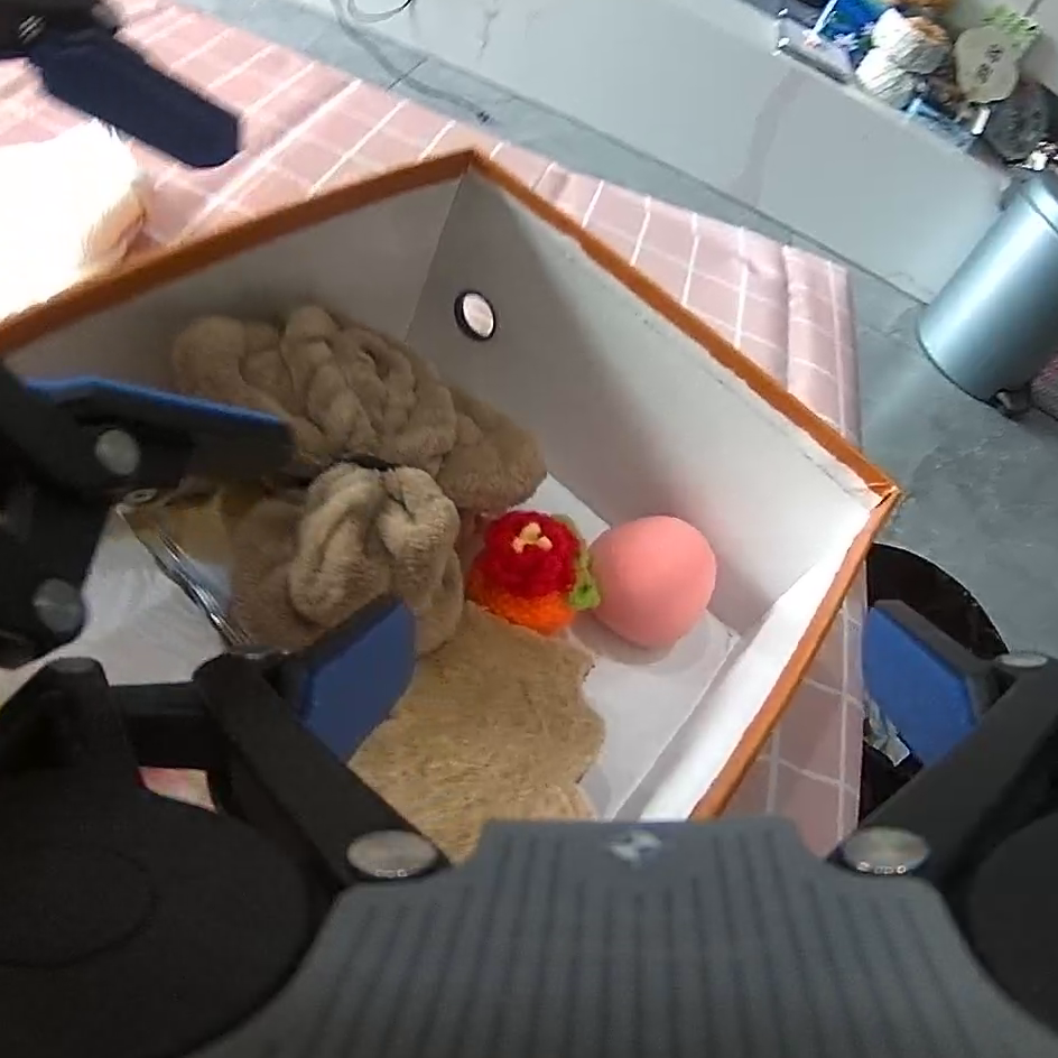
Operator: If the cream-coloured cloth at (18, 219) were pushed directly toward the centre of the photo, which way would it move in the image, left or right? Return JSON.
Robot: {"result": "right"}
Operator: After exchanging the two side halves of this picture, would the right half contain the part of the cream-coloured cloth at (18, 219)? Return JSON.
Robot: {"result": "yes"}
